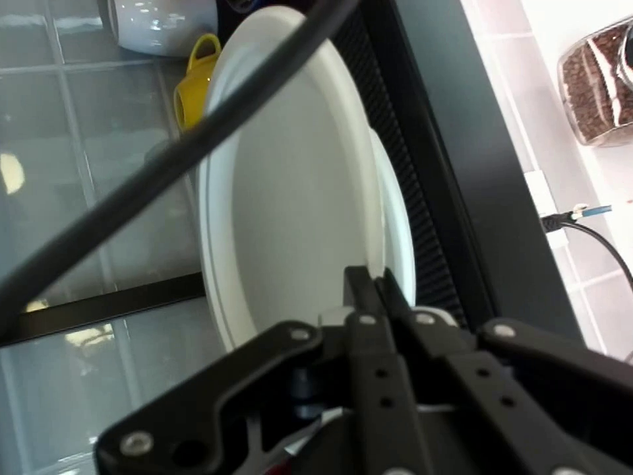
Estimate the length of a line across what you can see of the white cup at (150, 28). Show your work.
Physical size: about 11.0 cm
Endpoints: (111, 28), (217, 28)
Size in the image = 217 - 111 = 106 px
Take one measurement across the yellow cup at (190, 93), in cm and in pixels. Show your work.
Physical size: about 10.0 cm
Endpoints: (180, 129), (208, 34)
Size in the image = sqrt((208 - 180)^2 + (129 - 34)^2) = 99 px
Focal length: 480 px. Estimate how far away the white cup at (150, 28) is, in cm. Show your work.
Distance from the camera = focal length * physical size / size in the image = 480 * 11.0 / 106 = 49.8 cm
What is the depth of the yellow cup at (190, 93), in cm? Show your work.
Distance from the camera = focal length * physical size / size in the image = 480 * 10.0 / 99 = 48.5 cm
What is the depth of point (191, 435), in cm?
8.7
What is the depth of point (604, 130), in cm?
65.3
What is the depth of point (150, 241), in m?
0.522
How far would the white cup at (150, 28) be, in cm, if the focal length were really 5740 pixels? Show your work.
Distance from the camera = focal length * physical size / size in the image = 5740 * 11.0 / 106 = 595.7 cm
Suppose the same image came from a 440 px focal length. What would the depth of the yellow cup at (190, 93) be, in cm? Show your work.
Distance from the camera = focal length * physical size / size in the image = 440 * 10.0 / 99 = 44.4 cm
